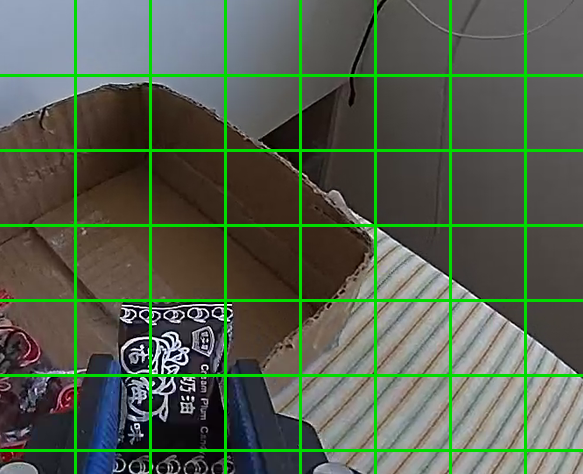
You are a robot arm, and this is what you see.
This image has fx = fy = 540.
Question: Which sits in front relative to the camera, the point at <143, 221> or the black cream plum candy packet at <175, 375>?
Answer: black cream plum candy packet at <175, 375>

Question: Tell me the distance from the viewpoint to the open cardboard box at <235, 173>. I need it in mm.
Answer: 261

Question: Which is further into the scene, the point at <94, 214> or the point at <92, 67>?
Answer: point at <92, 67>

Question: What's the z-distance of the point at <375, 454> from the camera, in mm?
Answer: 217

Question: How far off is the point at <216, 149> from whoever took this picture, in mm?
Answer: 263

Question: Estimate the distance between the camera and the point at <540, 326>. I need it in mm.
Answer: 620

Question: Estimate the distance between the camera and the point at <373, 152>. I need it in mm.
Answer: 662

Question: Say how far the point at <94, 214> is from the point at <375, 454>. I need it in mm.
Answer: 189

